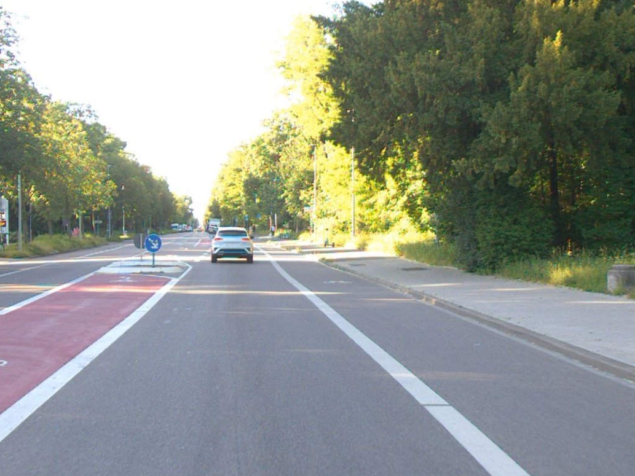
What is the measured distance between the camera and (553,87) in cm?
2361

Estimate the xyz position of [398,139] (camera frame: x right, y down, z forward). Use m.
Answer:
(2.41, -2.82, 29.90)

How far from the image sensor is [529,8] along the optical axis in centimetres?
2429

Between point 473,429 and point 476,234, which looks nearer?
point 473,429

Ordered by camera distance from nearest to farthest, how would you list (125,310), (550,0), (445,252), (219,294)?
(125,310)
(219,294)
(550,0)
(445,252)

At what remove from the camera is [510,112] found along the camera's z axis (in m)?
23.6

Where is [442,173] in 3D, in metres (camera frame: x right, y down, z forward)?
(3.78, -1.86, 30.17)

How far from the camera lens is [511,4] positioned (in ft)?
89.5

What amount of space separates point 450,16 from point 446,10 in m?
0.23

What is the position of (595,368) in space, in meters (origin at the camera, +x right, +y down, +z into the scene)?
(3.03, 1.35, 10.96)

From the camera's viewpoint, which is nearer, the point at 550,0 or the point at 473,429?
the point at 473,429

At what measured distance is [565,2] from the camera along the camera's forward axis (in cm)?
2768

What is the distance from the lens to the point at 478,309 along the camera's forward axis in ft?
55.9

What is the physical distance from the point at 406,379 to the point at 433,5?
1804 cm

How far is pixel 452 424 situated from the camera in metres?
7.68

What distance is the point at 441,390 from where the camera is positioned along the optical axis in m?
9.28

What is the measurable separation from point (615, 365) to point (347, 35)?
19377 millimetres

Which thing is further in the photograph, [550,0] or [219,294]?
[550,0]

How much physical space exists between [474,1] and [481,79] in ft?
7.03

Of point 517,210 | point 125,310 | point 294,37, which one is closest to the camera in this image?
point 125,310

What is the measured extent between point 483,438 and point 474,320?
8.93 meters

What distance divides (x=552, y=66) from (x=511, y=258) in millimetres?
5852

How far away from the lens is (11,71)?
41312 millimetres
